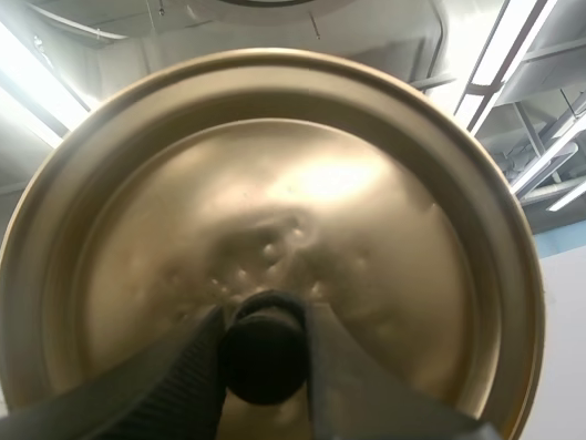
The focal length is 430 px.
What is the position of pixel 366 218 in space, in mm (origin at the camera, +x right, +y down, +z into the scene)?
(24, 0, 139)

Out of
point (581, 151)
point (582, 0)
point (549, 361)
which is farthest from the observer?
point (581, 151)

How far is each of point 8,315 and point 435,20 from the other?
2.09 meters

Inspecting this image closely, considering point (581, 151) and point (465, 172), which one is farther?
point (581, 151)

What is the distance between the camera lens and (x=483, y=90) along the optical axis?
199.9cm

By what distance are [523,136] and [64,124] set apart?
11.423ft

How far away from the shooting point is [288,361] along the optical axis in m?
0.11

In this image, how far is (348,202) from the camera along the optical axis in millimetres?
139

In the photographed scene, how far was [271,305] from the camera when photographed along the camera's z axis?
4.97 inches

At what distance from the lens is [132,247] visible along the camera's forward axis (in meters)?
0.14

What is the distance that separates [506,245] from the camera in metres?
0.13

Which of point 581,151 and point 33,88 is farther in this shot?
point 581,151

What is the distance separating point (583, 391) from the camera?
45.5cm

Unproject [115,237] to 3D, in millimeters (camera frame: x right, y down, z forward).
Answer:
(-57, 6, 142)

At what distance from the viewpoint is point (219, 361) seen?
4.54 inches

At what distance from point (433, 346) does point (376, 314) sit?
2.2 centimetres

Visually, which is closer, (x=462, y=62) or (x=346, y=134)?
(x=346, y=134)

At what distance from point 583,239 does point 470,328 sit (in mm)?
5584

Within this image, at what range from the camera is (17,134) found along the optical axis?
212.2cm

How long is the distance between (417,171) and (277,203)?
46 mm

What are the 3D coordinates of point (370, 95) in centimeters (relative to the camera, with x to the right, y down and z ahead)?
(2.4, -3.8, 13.1)

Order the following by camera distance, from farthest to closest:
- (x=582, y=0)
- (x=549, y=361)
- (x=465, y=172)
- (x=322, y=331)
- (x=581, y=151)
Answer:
(x=581, y=151), (x=582, y=0), (x=549, y=361), (x=465, y=172), (x=322, y=331)

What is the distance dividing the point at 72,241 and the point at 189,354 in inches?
2.69
